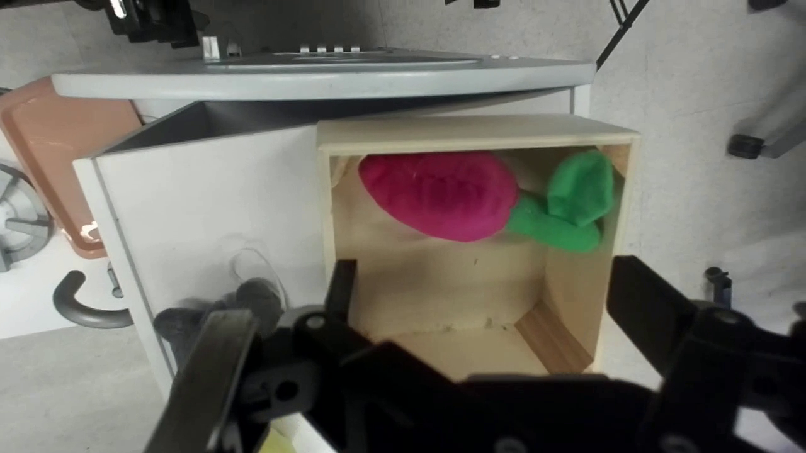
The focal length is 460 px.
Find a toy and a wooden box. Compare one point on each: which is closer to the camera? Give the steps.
Toy: at (449, 192), depth ~ 19.0 cm
Wooden box: at (488, 304), depth ~ 26.1 cm
Compare the depths: 19.0 < 26.1
Closer: toy
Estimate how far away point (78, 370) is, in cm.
116.1
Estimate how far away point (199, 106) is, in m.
0.42
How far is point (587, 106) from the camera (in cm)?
24.0
